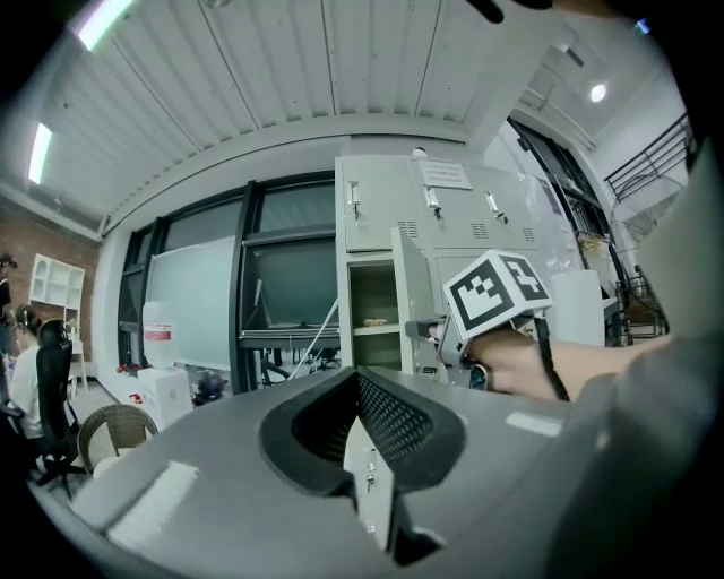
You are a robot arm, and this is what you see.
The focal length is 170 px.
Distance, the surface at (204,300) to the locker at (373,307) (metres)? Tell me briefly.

The 3D distance between the surface at (204,300) and the locker at (373,307) comes to 1.594 m.

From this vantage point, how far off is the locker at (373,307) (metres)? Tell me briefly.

The locker at (373,307) has a depth from the camera of 0.830 m.

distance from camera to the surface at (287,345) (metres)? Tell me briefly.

The surface at (287,345) is at a depth of 1.155 m.

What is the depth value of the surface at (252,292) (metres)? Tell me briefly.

The camera is separated from the surface at (252,292) by 1.353 m.

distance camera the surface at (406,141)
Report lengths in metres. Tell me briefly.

The camera sees the surface at (406,141) at a depth of 1.200 m.

